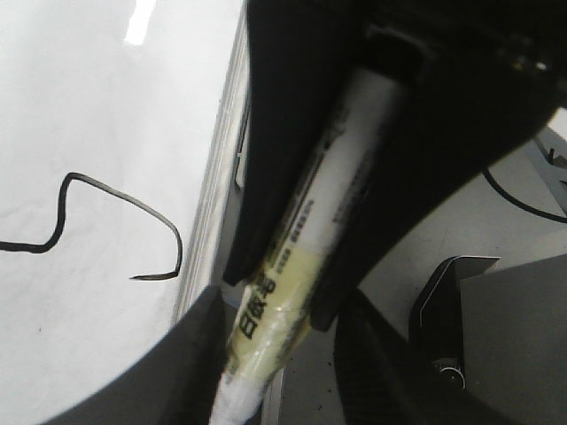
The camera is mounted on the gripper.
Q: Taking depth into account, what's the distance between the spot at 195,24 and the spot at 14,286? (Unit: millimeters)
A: Around 219 millimeters.
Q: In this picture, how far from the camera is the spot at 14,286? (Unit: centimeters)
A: Looks like 22.2 centimeters.
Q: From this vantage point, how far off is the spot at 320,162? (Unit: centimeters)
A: The spot at 320,162 sits about 9.1 centimeters away.
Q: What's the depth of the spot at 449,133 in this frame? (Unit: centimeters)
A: It's 8.1 centimeters away.
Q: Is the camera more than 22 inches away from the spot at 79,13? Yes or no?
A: No.
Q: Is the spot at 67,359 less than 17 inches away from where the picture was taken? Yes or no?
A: Yes.
